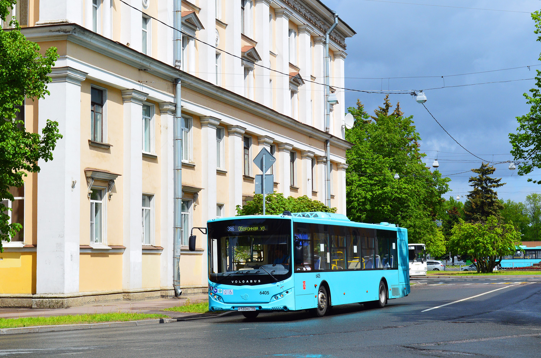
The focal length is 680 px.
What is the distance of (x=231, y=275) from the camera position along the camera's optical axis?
1681cm

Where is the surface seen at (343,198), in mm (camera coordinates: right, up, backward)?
(4973, -1302, -46469)

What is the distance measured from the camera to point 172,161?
26.9 metres

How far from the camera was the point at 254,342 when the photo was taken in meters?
11.8

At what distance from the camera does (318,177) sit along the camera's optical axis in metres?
42.8

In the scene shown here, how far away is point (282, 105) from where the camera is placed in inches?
1469

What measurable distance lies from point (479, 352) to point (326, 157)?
33.1 m

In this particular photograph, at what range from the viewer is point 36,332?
14.1 meters

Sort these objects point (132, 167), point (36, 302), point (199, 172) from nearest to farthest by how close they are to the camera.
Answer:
point (36, 302), point (132, 167), point (199, 172)

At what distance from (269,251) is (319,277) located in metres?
1.78

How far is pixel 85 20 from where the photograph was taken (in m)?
22.8

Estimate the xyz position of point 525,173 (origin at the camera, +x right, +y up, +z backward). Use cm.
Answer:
(1008, 21, -2695)

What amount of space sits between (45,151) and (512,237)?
4662 centimetres

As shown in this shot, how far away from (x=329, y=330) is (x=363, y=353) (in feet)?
12.0

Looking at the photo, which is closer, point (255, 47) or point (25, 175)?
point (25, 175)

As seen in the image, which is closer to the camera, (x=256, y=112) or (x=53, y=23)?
(x=53, y=23)

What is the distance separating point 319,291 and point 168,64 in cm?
1258

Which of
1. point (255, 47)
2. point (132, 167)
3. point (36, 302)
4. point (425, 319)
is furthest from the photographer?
point (255, 47)

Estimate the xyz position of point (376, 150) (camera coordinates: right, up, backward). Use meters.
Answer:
(8.74, 2.38, -56.19)

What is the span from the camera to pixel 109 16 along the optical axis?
24062 mm

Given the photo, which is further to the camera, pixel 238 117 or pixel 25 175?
pixel 238 117

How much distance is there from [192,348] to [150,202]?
15865 millimetres

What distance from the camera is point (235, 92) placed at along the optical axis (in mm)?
32594
